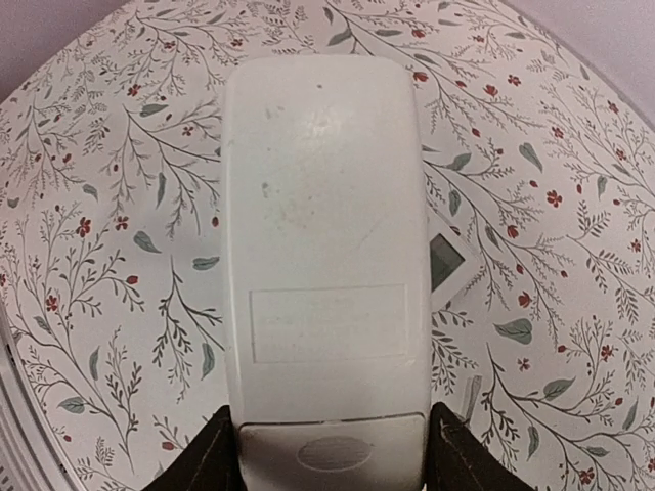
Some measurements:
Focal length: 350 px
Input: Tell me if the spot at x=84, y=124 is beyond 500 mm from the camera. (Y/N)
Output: N
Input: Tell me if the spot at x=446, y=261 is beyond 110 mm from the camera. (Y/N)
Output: Y
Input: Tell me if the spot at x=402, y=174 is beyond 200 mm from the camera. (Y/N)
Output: N
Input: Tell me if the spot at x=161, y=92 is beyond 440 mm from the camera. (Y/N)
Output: N
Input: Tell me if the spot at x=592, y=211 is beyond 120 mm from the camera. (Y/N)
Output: Y
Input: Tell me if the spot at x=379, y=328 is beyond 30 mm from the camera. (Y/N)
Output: Y
